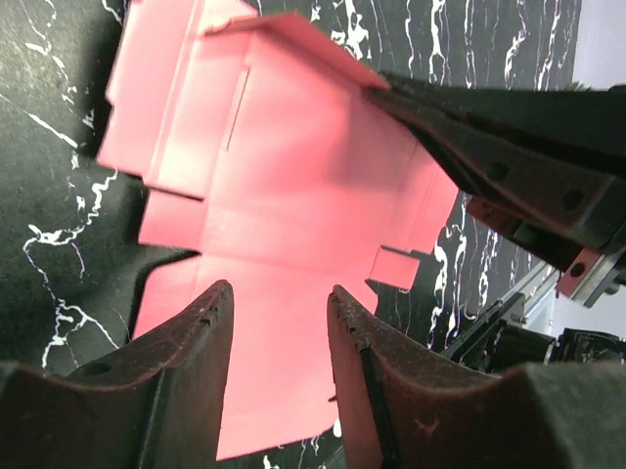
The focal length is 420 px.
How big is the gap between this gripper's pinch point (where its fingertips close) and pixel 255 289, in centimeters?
6.1

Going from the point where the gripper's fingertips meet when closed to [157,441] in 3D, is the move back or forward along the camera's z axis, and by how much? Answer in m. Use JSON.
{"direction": "back", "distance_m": 0.089}

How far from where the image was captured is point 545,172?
156 mm

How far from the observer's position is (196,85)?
163 millimetres

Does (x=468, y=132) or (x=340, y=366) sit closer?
(x=340, y=366)

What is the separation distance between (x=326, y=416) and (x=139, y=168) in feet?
0.645

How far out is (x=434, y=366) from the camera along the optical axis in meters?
0.075

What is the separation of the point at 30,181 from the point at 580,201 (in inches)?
7.17

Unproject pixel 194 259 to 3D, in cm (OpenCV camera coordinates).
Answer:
(-5.2, 1.1, 18.1)

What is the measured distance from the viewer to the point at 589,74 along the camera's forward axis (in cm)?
61.1

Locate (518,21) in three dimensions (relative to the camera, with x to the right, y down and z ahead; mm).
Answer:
(201, -208, 427)

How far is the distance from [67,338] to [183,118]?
0.094 meters

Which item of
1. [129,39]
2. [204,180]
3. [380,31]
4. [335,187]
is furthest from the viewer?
[380,31]

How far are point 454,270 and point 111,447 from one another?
0.389 m

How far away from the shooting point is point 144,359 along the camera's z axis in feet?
0.248

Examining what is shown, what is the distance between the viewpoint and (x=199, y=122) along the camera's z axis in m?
0.168

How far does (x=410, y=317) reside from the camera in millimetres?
355

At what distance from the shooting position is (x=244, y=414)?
0.216 m

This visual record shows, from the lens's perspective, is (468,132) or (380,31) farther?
(380,31)

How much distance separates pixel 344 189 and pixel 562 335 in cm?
37.4

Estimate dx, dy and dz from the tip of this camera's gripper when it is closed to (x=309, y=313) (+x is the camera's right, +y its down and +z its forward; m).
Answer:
(0.010, 0.025, 0.089)

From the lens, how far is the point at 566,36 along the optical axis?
0.552 meters

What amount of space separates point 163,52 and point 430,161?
179 millimetres

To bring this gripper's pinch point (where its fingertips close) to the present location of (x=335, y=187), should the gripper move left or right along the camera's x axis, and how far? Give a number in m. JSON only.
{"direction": "right", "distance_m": 0.024}

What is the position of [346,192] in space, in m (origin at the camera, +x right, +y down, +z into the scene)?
(0.018, -0.023, 0.235)

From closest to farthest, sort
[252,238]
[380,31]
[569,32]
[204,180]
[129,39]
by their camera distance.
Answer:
[129,39], [204,180], [252,238], [380,31], [569,32]

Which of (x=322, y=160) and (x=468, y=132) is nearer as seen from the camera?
(x=468, y=132)
